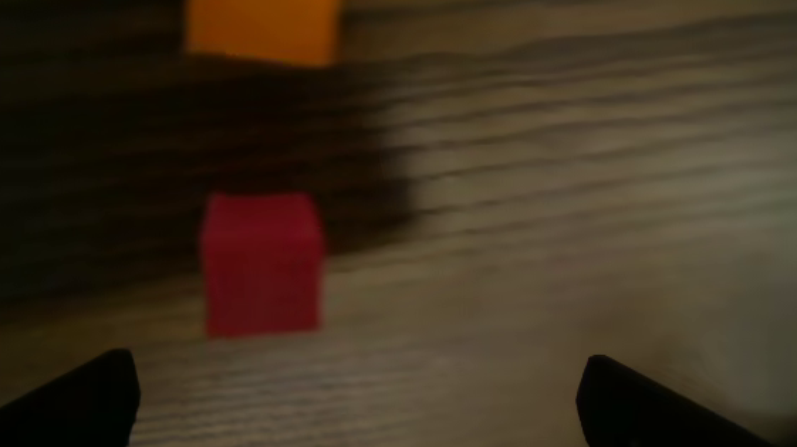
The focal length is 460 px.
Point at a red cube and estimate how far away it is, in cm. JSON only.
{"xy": [263, 241], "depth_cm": 9.8}
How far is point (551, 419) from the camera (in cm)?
18.2
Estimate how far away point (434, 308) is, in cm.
14.8
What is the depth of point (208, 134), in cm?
11.2
